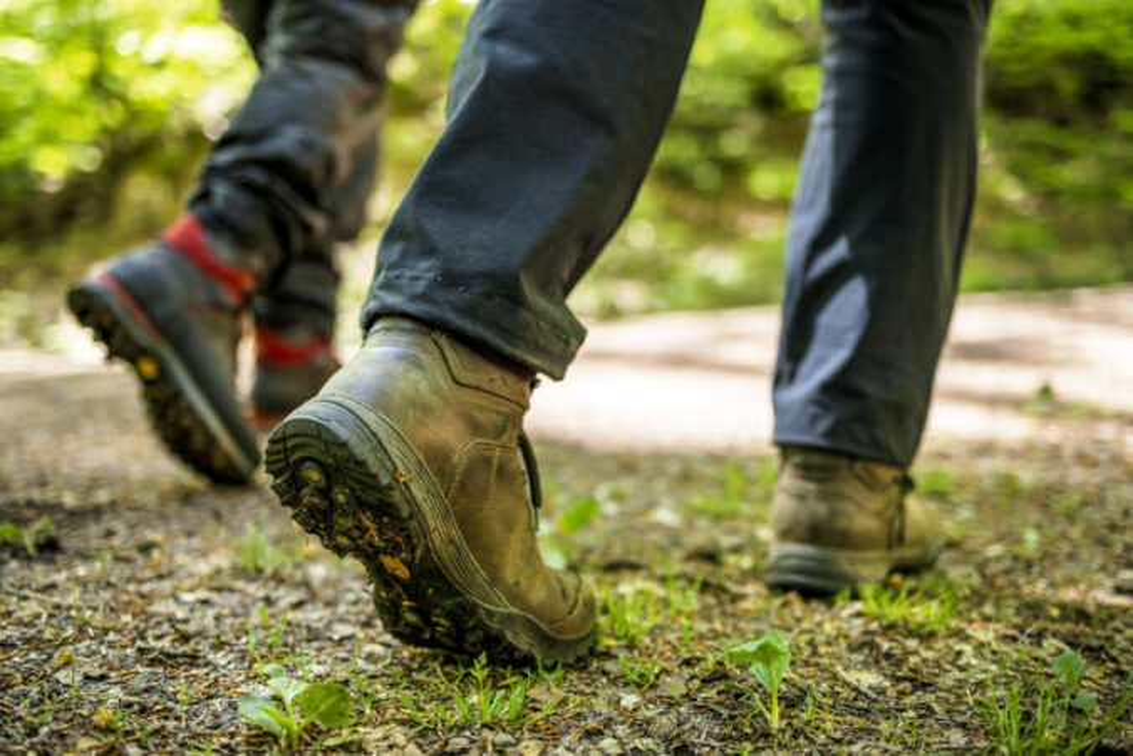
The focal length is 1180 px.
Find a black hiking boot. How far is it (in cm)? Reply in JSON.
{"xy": [178, 342], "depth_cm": 119.8}
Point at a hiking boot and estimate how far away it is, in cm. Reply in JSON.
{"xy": [434, 495], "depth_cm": 79.7}
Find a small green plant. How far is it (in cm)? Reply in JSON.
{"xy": [295, 704], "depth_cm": 82.3}
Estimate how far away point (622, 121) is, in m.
0.84
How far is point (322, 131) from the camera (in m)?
1.33
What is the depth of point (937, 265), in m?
1.10
